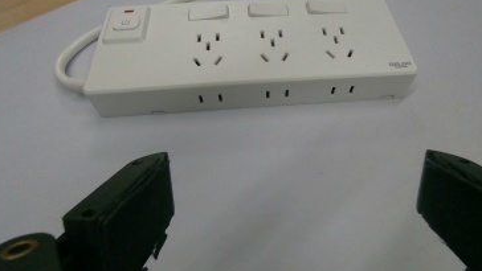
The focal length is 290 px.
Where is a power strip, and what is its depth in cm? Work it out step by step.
Location: (286, 52)
Endpoints: (91, 63), (406, 44)
Apparent size = sqrt((406 - 91)**2 + (63 - 44)**2) = 316 px
Real size ~ 21.2 cm
Depth = focal length * real size / apparent size = 290 * 21.2 / 316 = 19.5 cm
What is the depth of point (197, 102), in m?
0.19
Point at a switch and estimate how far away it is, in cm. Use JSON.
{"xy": [260, 9], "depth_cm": 21.2}
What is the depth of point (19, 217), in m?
0.16
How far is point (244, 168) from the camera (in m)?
0.18
